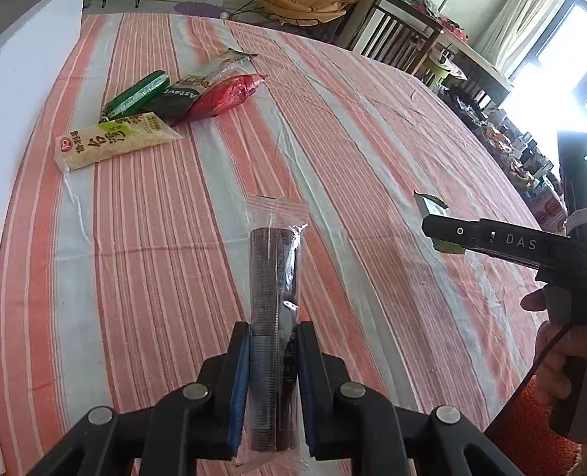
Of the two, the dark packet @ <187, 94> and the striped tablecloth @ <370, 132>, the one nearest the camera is the dark packet.
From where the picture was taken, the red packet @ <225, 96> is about 260 mm away.
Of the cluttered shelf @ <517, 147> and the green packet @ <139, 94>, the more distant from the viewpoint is the cluttered shelf.
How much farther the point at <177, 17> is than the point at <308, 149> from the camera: 110 mm.
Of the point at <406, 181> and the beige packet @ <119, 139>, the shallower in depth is the beige packet @ <119, 139>.
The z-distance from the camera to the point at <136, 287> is 158 mm.
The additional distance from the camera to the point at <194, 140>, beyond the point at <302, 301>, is 47 mm.
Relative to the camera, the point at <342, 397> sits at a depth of 71 mm.
